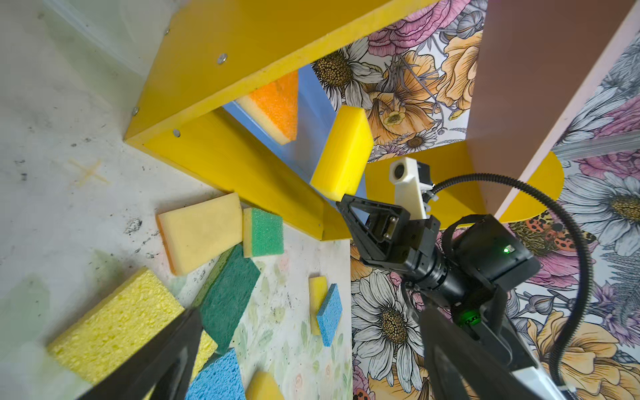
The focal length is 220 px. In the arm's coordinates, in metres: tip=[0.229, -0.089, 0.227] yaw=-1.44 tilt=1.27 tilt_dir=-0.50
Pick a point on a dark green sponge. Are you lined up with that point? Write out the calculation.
Dark green sponge: pixel (225, 302)
Where the gripper would land if lowered vertically: (71, 312)
Offset right in the picture ~ 0.148 m
Offset up in the picture ~ 0.006 m
Picture right, in the arm's axes = (cos(yaw), sin(yaw)) = (cos(-1.44), sin(-1.44)) = (0.130, -0.991)
Picture up, in the arm's axes = (-sin(yaw), cos(yaw)) = (0.991, 0.130)
Move = offset right * picture right + offset up * picture up = 0.148 * (0.130, -0.991) + 0.006 * (0.991, 0.130) = (0.025, -0.146) m
Target = tip + move = (0.229, -0.089) + (0.025, -0.146) = (0.254, -0.235) m
Distance to move = sqrt(0.025**2 + (-0.146)**2) = 0.148 m
Lined up (within 0.02 m)? 0.148 >= 0.02, so no
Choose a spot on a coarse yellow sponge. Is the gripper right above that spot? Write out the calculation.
Coarse yellow sponge: pixel (123, 322)
Where the gripper would land if lowered vertically: (71, 312)
Offset right in the picture ~ 0.029 m
Offset up in the picture ~ -0.009 m
Picture right, in the arm's axes = (cos(yaw), sin(yaw)) = (cos(-1.44), sin(-1.44)) = (0.130, -0.991)
Picture up, in the arm's axes = (-sin(yaw), cos(yaw)) = (0.991, 0.130)
Move = offset right * picture right + offset up * picture up = 0.029 * (0.130, -0.991) + (-0.009) * (0.991, 0.130) = (-0.005, -0.030) m
Target = tip + move = (0.229, -0.089) + (-0.005, -0.030) = (0.224, -0.119) m
Distance to move = sqrt((-0.005)**2 + (-0.030)**2) = 0.030 m
Lined up (within 0.02 m)? 0.030 >= 0.02, so no
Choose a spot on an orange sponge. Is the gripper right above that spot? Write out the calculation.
Orange sponge: pixel (270, 104)
Where the gripper would land if lowered vertically: (71, 312)
Offset right in the picture ~ 0.027 m
Offset up in the picture ~ 0.157 m
Picture right, in the arm's axes = (cos(yaw), sin(yaw)) = (cos(-1.44), sin(-1.44)) = (0.130, -0.991)
Picture up, in the arm's axes = (-sin(yaw), cos(yaw)) = (0.991, 0.130)
Move = offset right * picture right + offset up * picture up = 0.027 * (0.130, -0.991) + 0.157 * (0.991, 0.130) = (0.159, -0.006) m
Target = tip + move = (0.229, -0.089) + (0.159, -0.006) = (0.388, -0.095) m
Distance to move = sqrt(0.159**2 + (-0.006)**2) = 0.159 m
Lined up (within 0.02 m)? 0.159 >= 0.02, so no
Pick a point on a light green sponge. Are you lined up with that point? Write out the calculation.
Light green sponge: pixel (263, 242)
Where the gripper would land if lowered vertically: (71, 312)
Offset right in the picture ~ 0.194 m
Offset up in the picture ~ 0.087 m
Picture right, in the arm's axes = (cos(yaw), sin(yaw)) = (cos(-1.44), sin(-1.44)) = (0.130, -0.991)
Picture up, in the arm's axes = (-sin(yaw), cos(yaw)) = (0.991, 0.130)
Move = offset right * picture right + offset up * picture up = 0.194 * (0.130, -0.991) + 0.087 * (0.991, 0.130) = (0.111, -0.181) m
Target = tip + move = (0.229, -0.089) + (0.111, -0.181) = (0.340, -0.270) m
Distance to move = sqrt(0.111**2 + (-0.181)**2) = 0.212 m
Lined up (within 0.02 m)? 0.212 >= 0.02, so no
